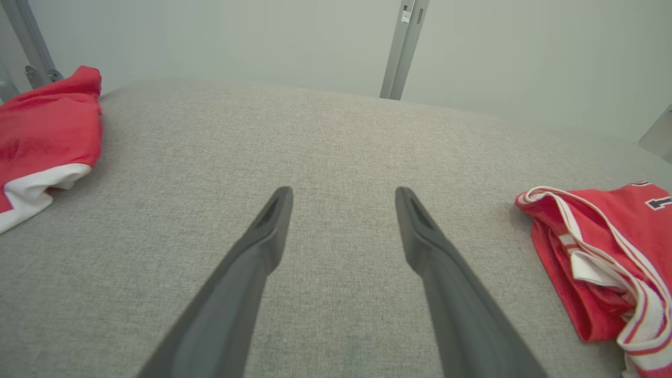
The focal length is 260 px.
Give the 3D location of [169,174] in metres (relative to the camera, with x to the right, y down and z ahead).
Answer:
(-0.154, -0.006, 0.235)

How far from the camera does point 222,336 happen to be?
57mm

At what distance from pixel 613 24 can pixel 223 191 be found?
1.088 meters

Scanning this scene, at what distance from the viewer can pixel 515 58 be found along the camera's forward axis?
0.731m

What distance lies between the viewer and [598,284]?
0.586ft

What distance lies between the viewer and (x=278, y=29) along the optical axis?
666 mm

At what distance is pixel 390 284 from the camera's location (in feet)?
0.606

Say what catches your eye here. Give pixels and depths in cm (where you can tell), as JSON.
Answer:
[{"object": "jersey", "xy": [604, 262], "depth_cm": 18.1}, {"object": "red garment", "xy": [47, 130]}]

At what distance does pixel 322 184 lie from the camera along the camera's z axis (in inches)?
9.72

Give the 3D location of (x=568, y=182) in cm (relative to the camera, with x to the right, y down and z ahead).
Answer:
(28.8, 0.3, 30.6)

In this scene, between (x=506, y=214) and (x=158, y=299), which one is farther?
(x=506, y=214)

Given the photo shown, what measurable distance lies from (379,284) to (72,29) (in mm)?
986

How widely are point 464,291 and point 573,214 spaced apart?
22.6cm

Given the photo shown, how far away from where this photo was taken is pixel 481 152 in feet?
1.084

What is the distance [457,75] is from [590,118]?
0.534m

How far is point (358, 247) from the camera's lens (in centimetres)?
20.2

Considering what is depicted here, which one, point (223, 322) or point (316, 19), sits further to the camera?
point (316, 19)

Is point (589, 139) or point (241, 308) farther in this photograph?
point (589, 139)
